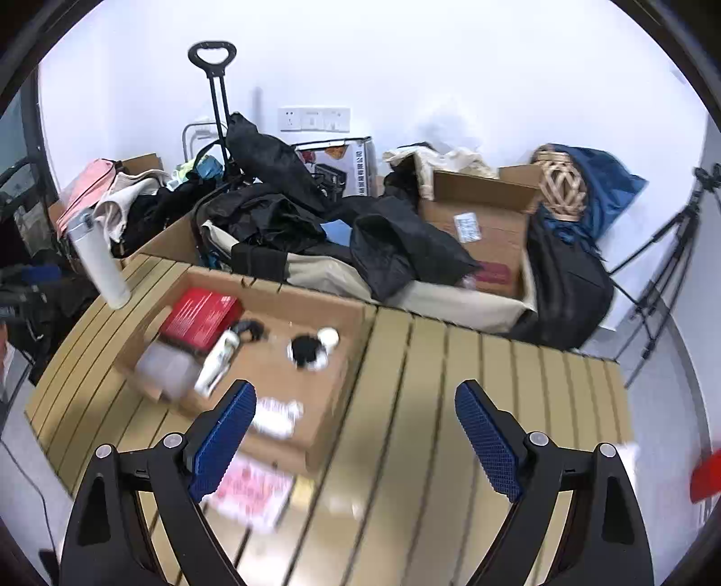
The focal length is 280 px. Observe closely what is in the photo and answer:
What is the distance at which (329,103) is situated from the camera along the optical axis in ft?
2.308

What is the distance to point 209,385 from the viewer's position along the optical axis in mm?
331

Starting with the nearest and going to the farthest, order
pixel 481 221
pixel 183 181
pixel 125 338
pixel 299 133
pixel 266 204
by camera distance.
pixel 125 338, pixel 481 221, pixel 266 204, pixel 183 181, pixel 299 133

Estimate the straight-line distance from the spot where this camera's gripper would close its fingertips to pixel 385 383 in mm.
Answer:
247

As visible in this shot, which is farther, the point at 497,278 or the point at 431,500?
the point at 497,278

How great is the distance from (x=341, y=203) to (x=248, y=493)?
0.665 meters

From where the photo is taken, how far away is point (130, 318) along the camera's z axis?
0.418 metres

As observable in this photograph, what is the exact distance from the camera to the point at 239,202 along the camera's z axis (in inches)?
23.25

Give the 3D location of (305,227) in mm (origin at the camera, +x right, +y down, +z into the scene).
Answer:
(-110, -172, 583)

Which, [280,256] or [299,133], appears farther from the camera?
[299,133]

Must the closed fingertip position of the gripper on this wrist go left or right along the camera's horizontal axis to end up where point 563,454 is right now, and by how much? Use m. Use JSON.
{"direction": "right", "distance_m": 0.061}

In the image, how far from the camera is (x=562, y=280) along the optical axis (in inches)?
15.70

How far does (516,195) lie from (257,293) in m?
0.479

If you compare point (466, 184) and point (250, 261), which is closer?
point (466, 184)

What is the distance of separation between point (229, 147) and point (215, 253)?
324mm

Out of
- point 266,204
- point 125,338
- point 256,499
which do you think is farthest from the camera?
point 266,204

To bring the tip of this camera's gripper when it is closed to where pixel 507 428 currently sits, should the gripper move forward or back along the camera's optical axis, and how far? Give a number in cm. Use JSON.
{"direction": "back", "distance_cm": 5.6}

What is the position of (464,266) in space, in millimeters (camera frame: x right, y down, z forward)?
(163, -60, 390)

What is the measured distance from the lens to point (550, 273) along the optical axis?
1.365 feet

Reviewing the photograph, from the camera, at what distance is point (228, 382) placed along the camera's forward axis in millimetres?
346

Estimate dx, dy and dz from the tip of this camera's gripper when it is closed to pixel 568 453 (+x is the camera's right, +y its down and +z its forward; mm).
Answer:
(63, 8, -74)

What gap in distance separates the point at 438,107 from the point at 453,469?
846mm

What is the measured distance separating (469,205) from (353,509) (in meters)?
0.540

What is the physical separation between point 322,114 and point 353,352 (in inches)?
30.67

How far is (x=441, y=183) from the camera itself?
0.450 metres

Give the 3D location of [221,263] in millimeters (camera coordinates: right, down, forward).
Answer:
(-341, -110, 645)

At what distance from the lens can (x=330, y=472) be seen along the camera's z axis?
10.93 inches
